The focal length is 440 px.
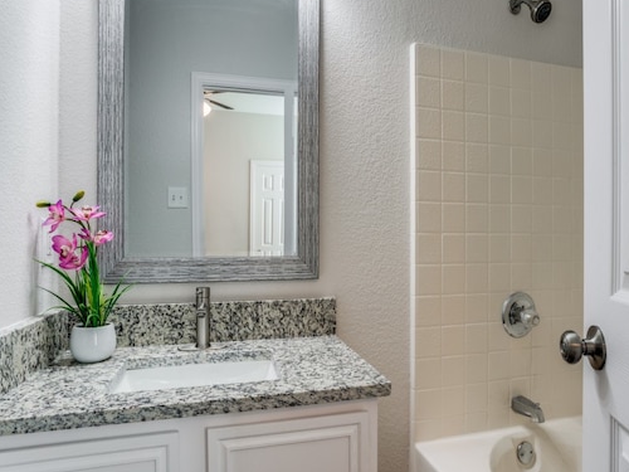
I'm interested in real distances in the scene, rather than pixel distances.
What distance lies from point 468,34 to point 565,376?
1339 mm

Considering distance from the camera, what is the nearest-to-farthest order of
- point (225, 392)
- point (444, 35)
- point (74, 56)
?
point (225, 392) → point (74, 56) → point (444, 35)

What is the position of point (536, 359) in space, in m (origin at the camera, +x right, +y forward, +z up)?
(0.84, 1.60, -0.46)

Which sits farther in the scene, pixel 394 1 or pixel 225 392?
pixel 394 1

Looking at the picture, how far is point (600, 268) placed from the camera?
2.05 feet

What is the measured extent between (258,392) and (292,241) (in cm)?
59

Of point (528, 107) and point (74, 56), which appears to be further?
point (528, 107)

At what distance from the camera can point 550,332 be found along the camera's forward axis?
1608mm

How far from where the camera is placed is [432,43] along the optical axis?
1.55 metres

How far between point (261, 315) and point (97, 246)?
501 millimetres

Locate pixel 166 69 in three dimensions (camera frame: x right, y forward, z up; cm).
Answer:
(-44, 137, 50)

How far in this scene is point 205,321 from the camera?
50.8 inches

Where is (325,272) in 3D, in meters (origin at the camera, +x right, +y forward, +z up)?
(0.04, 1.46, -0.12)

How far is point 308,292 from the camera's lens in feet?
4.73

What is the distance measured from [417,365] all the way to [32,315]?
115 cm

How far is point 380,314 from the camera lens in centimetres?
150

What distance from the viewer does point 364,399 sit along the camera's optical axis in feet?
3.25

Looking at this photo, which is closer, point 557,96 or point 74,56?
point 74,56

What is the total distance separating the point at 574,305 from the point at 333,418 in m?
1.18

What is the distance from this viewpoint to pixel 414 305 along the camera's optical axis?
1.50 m

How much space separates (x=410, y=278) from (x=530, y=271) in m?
0.48

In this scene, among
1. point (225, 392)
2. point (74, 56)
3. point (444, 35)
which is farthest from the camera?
point (444, 35)

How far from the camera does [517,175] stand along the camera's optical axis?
1583mm
